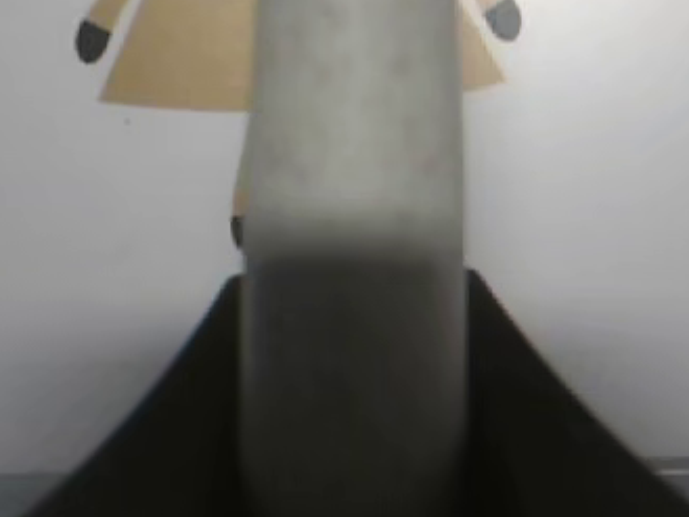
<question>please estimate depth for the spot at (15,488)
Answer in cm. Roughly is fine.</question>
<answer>17 centimeters.</answer>
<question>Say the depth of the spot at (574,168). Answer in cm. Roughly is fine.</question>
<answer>15 centimeters.</answer>
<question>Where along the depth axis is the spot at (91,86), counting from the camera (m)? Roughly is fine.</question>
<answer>0.16 meters.</answer>
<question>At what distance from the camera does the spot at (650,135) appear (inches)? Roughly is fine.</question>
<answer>6 inches.</answer>
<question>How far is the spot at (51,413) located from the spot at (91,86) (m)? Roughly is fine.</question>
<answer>0.05 meters.</answer>
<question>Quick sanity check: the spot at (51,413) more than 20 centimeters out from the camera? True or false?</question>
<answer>False.</answer>
